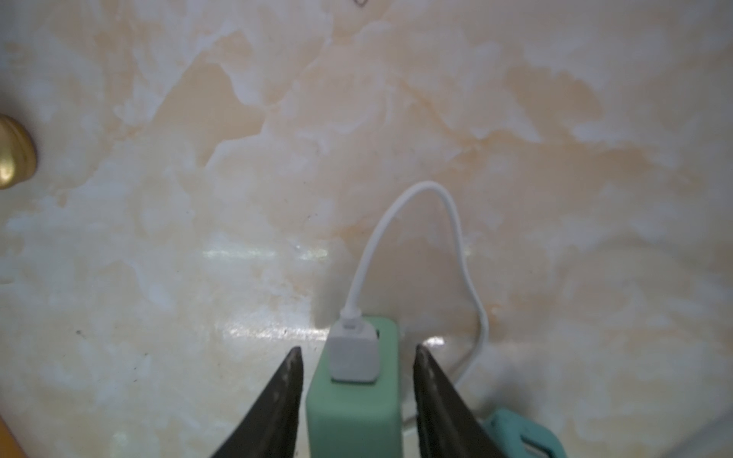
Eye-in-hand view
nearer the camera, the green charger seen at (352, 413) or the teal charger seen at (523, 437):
The green charger.
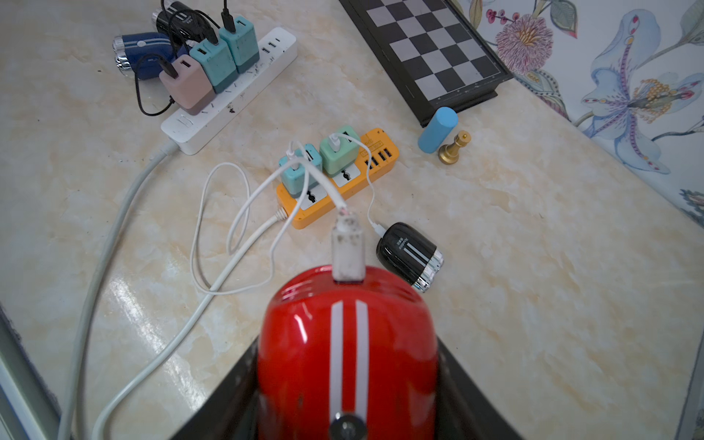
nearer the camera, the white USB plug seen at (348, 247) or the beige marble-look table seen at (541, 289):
The white USB plug.
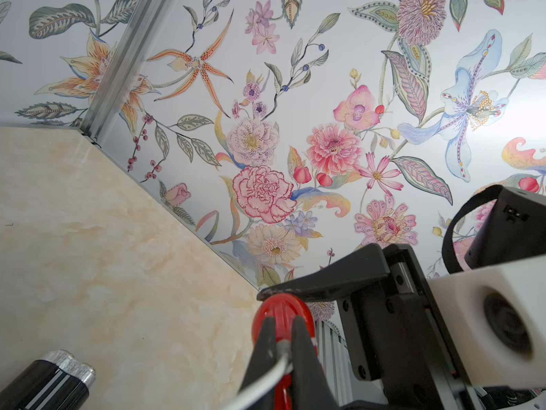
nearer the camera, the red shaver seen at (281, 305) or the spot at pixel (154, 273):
The red shaver seen at (281, 305).
